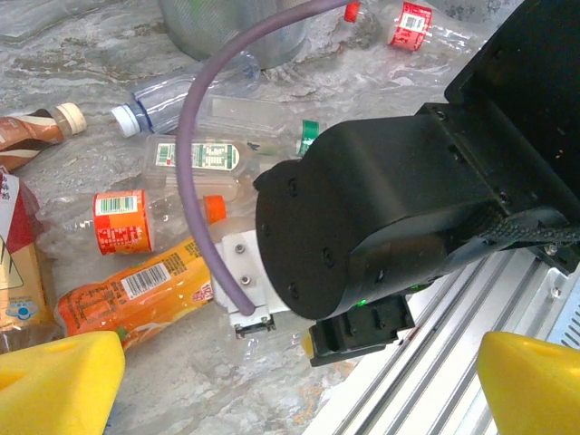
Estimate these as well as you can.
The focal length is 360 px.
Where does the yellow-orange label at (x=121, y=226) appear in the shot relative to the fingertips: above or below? above
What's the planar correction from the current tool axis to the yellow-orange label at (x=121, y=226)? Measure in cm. left: 15.0, then down: 6.4
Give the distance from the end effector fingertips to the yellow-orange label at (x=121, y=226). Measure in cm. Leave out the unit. 25.6
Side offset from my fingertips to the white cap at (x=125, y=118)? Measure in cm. left: 18.3
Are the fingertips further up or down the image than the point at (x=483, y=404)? up
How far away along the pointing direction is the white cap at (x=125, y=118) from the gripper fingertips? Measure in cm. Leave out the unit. 31.0
